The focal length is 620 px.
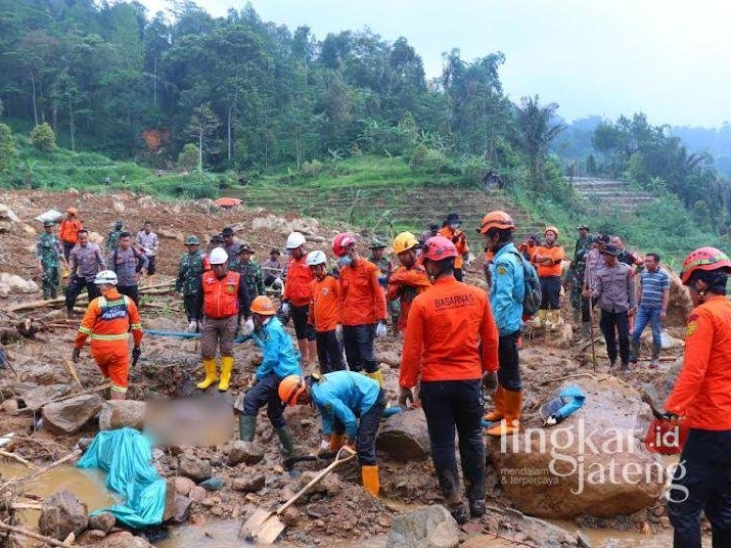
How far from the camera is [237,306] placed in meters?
7.31

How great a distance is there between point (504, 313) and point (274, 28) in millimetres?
72128

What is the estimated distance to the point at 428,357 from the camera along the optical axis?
4.06 meters

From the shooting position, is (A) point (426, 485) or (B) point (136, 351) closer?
(A) point (426, 485)

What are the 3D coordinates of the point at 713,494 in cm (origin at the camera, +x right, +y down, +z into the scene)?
(182, 115, 321)

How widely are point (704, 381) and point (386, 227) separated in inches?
978

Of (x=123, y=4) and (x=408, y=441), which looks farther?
(x=123, y=4)

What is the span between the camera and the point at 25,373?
710cm

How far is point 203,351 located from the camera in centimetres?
728

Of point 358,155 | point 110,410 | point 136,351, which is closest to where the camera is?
point 110,410

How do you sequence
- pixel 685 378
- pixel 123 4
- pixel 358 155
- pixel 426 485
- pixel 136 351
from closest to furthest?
pixel 685 378 < pixel 426 485 < pixel 136 351 < pixel 358 155 < pixel 123 4

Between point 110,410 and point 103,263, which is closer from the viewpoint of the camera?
point 110,410

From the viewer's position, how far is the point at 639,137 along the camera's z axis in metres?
55.1

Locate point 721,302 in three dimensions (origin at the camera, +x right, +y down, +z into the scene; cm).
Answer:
(183, 14, 315)

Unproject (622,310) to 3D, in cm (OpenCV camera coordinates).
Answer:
(303, 43, 726)

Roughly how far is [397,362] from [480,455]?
3.51m

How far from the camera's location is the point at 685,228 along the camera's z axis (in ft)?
124

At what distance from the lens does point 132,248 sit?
8.85 metres

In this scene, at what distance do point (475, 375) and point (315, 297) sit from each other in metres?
2.75

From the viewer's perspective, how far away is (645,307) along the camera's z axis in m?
7.65

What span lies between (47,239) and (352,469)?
8448mm

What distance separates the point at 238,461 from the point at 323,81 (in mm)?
50181

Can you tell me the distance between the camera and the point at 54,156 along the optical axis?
38.9 m
